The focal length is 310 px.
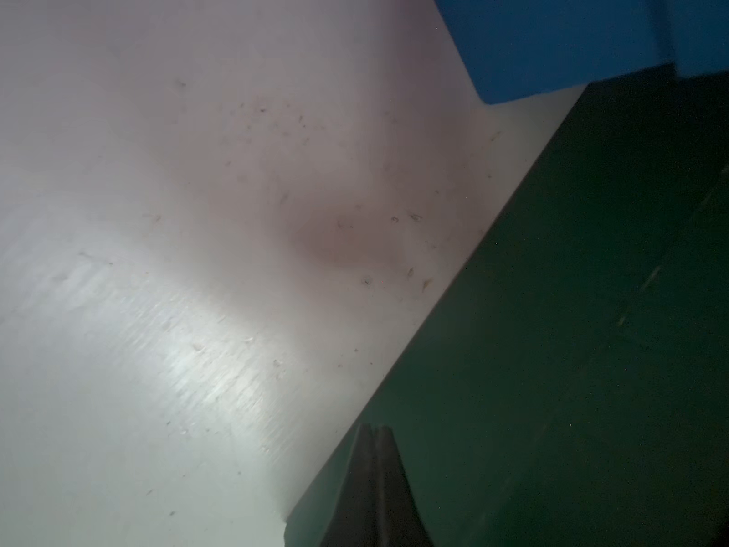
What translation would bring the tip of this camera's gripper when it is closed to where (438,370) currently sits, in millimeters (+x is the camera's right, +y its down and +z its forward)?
(34, -6, 48)

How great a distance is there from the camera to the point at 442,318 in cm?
16.0

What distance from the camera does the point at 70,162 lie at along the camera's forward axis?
0.10 m

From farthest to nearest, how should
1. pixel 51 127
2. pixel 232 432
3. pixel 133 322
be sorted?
pixel 232 432 → pixel 133 322 → pixel 51 127

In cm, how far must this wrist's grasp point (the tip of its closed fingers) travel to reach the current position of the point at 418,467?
4.6

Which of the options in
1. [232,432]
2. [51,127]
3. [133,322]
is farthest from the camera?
[232,432]

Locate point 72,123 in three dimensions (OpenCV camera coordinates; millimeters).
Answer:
(-92, -44, 98)

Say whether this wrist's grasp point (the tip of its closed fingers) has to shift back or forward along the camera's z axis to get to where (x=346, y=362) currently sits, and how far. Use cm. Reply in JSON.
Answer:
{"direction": "forward", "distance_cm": 6.3}

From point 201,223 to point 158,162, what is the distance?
0.076ft

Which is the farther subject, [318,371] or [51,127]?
[318,371]

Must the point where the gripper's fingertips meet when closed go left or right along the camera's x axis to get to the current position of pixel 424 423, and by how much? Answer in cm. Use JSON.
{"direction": "right", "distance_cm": 2.5}

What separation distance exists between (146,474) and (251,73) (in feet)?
0.53

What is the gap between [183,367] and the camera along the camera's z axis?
130 mm

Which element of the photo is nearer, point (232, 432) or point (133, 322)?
point (133, 322)

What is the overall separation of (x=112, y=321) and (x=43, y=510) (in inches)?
3.17

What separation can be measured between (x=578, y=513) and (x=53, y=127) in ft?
0.62

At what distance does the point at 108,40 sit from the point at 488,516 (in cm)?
18.5

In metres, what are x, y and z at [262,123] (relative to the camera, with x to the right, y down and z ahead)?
(-0.039, -0.054, 0.116)

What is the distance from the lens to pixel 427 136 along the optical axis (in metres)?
0.14

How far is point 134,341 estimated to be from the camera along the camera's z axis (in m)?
0.12

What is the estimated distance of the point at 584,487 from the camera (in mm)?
85

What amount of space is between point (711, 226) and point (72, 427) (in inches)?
9.18

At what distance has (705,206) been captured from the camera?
96 millimetres

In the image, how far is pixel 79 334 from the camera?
0.11m

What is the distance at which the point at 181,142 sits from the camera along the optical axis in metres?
0.11

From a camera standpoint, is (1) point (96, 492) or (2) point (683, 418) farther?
(1) point (96, 492)

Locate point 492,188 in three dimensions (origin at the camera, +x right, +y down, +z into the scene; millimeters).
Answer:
(69, -43, 163)
